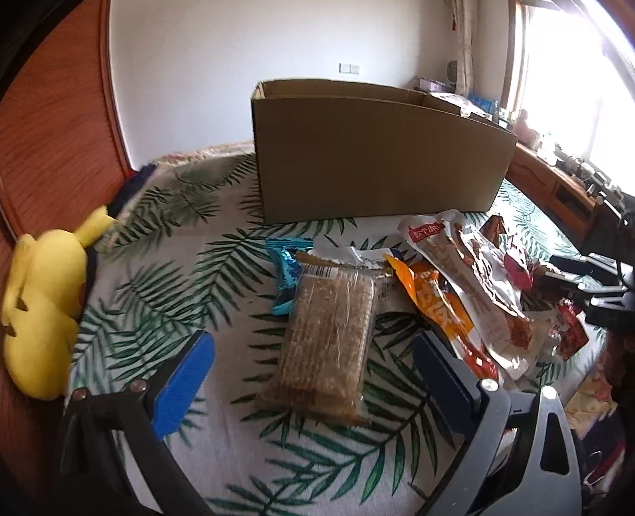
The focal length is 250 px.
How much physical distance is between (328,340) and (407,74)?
2377mm

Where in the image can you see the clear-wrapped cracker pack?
(330, 336)

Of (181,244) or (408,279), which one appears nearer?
(408,279)

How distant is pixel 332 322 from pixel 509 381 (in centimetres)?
13.3

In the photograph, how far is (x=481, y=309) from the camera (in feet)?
0.50

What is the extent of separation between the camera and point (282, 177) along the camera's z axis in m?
0.20

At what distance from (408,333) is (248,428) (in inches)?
4.73

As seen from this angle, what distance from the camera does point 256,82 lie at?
148.4cm

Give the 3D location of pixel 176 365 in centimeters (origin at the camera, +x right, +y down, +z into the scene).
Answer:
(-5.2, 4.0, 7.4)

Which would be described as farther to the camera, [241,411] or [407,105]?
[407,105]

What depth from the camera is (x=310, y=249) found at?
7.37 inches

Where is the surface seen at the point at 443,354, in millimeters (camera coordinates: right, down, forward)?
(50, 38, 83)

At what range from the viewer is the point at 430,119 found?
17.5 centimetres

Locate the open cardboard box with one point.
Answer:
[378, 157]

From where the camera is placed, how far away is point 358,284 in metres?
0.14

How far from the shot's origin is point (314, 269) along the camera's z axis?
143 mm

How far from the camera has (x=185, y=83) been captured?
4.292ft

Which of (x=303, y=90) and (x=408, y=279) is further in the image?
(x=303, y=90)

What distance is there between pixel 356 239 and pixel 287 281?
8.8cm
